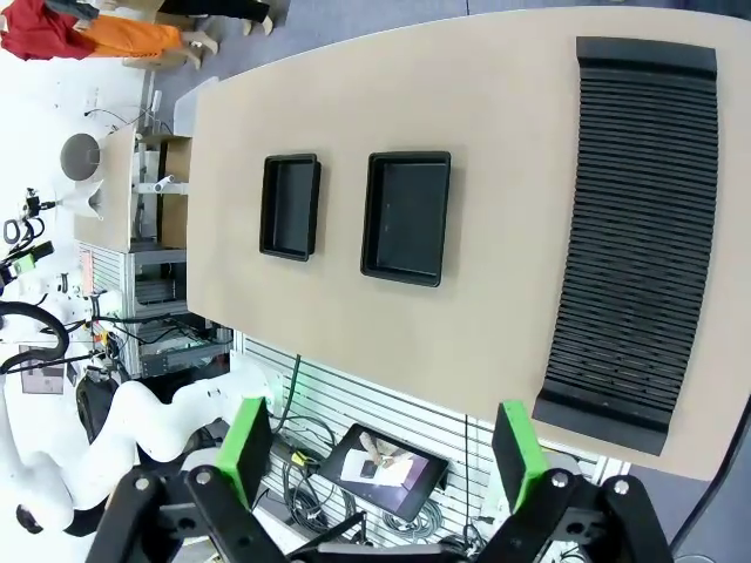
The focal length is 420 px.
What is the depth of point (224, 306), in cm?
95.4
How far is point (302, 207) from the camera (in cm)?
76.1
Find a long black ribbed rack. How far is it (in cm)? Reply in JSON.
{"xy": [642, 223], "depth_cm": 41.1}
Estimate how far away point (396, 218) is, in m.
0.642
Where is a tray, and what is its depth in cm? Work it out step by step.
Location: (407, 182)
Opposite edges: (400, 280), (410, 153)
Apparent size = sqrt((410 - 400)**2 + (280 - 153)**2) = 127 px
Real size ~ 18.8 cm
Depth = focal length * real size / apparent size = 420 * 18.8 / 127 = 62.2 cm
